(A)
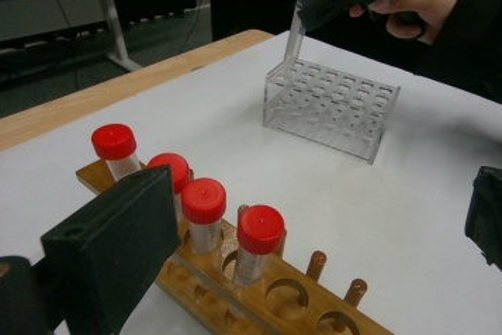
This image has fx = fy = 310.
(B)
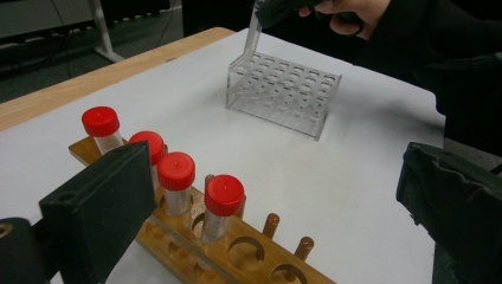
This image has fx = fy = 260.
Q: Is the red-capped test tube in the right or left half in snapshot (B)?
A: Left
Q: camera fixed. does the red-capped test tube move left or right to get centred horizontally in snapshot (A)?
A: Right
